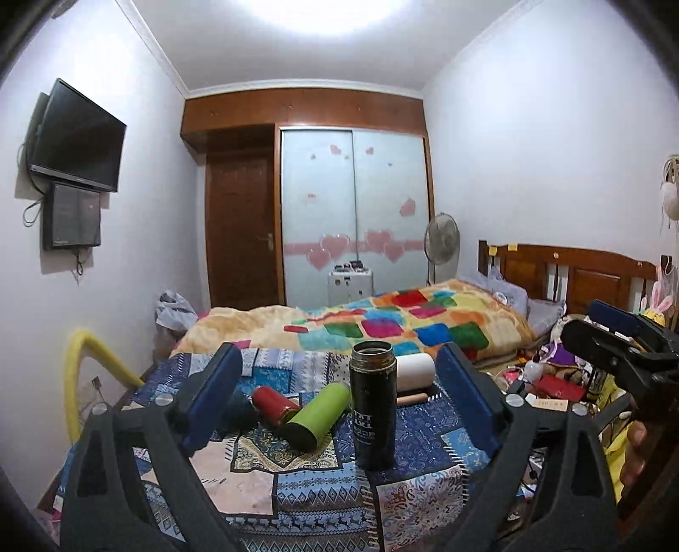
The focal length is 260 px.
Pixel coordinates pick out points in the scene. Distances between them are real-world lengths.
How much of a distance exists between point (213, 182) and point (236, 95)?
43.16 inches

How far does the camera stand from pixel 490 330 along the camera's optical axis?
98.9 centimetres

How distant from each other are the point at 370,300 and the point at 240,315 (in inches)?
27.98

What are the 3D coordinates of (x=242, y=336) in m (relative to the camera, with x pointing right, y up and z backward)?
(-0.378, -0.241, -0.939)

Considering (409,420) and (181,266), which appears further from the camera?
(181,266)

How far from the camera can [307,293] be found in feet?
8.054

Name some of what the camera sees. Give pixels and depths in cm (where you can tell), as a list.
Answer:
- yellow padded rail (74, 369)
- tall black flask (374, 403): 30.1 cm
- white mug (413, 373): 52.8 cm
- bed (403, 322): 111.9 cm
- red cup (273, 403): 44.3 cm
- green cup (321, 414): 40.7 cm

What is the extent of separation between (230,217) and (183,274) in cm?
89.4

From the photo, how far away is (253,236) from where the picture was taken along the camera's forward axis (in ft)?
9.478

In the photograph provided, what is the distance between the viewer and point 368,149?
2371 mm

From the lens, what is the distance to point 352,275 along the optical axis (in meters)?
2.109

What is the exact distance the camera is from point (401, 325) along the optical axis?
3.577ft

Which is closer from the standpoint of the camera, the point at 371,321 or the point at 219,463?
the point at 219,463

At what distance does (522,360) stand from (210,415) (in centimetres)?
124.6

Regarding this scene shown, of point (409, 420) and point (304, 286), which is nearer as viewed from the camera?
point (409, 420)

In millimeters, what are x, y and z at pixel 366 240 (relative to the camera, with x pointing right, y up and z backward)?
(250, 312, -2479)

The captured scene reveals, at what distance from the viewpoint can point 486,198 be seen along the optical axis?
170.4cm

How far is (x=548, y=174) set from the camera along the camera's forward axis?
3.485ft
